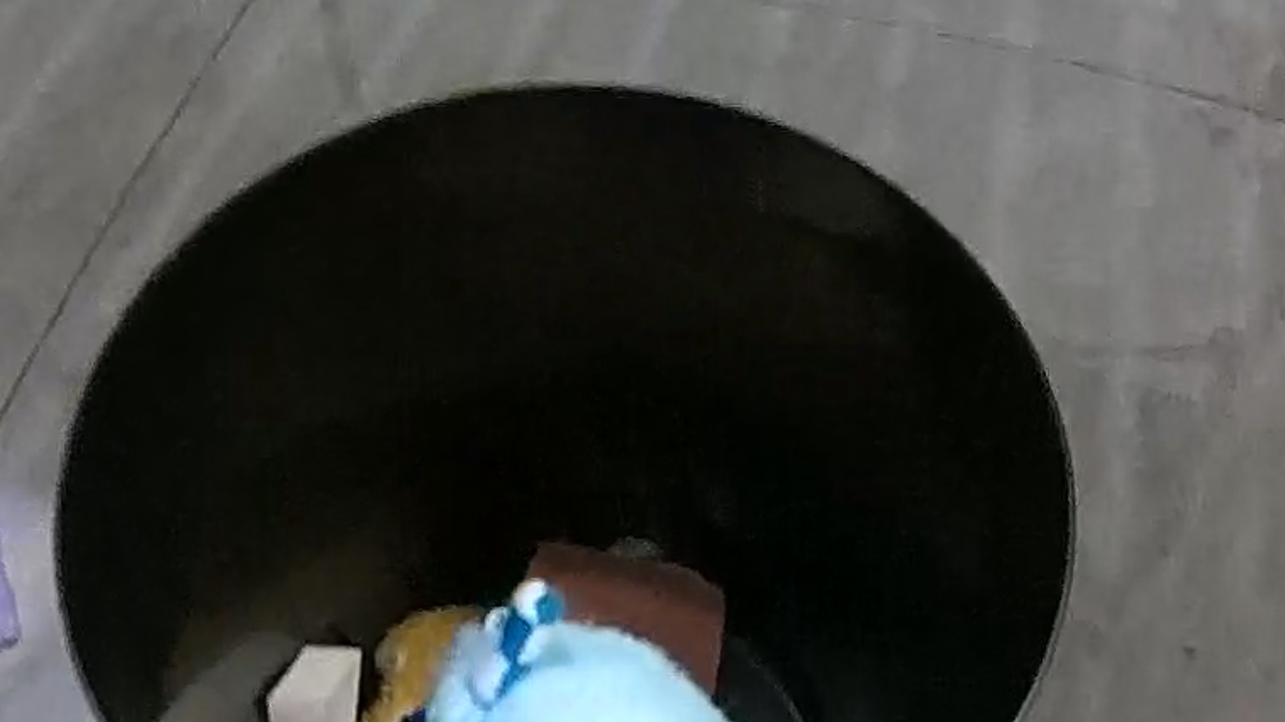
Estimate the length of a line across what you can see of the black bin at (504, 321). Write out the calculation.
Actual size ≈ 22.1 cm
Edge pixels: (66, 456), (1063, 436)
Size in the image = √((1063 − 66)² + (456 − 436)²) = 997 px
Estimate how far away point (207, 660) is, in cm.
34.9
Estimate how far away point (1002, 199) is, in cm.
67.1
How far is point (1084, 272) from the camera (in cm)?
64.3
